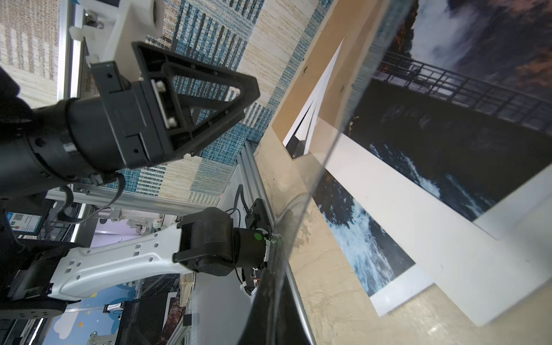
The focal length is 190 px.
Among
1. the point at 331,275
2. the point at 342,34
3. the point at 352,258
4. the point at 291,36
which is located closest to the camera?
the point at 352,258

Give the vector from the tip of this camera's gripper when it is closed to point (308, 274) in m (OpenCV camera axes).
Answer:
(0.050, 0.085, 0.176)

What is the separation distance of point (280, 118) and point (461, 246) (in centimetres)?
35.5

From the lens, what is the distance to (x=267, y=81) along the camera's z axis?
0.511m

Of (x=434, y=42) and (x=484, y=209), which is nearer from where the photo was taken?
(x=484, y=209)

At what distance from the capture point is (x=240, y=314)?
1.270ft

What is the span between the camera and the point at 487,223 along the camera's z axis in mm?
138

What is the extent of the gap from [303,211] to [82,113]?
26.8cm

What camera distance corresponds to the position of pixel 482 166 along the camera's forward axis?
0.484 feet

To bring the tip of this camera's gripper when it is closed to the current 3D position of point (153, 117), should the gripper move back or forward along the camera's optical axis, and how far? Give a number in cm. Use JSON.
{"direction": "forward", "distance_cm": 2.3}

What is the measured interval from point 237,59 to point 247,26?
2.59 inches

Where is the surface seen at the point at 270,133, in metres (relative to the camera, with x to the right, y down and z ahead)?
(-0.006, -0.082, 0.466)

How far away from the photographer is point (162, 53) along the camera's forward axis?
119 millimetres

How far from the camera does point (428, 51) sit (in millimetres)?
200

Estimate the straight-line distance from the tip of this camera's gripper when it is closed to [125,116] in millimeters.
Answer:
126

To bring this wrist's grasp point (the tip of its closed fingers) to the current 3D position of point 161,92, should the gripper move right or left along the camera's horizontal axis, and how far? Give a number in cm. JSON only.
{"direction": "left", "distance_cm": 6.9}

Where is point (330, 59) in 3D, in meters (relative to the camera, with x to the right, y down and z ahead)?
(0.099, -0.180, 0.335)

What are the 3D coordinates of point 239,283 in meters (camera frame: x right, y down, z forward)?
(-0.073, 0.231, 0.421)

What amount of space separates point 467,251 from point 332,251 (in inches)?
5.15

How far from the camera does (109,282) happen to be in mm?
285

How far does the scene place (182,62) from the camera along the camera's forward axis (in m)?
0.127

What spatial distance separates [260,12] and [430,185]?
1.479 ft

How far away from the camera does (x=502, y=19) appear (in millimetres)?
156

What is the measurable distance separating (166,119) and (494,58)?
254 millimetres

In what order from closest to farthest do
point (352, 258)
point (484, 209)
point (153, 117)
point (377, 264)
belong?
1. point (153, 117)
2. point (484, 209)
3. point (377, 264)
4. point (352, 258)

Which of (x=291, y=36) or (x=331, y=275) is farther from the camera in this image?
(x=291, y=36)

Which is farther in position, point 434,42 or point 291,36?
point 291,36
